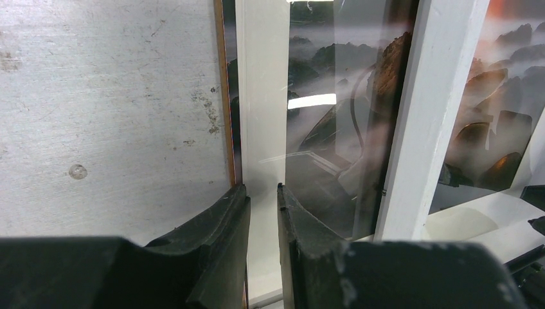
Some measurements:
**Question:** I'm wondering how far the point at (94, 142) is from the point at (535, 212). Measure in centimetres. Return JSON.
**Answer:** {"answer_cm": 46.0}

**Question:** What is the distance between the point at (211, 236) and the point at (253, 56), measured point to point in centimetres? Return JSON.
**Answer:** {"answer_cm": 8.5}

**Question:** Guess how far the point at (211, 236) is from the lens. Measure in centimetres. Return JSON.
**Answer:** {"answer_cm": 7.8}

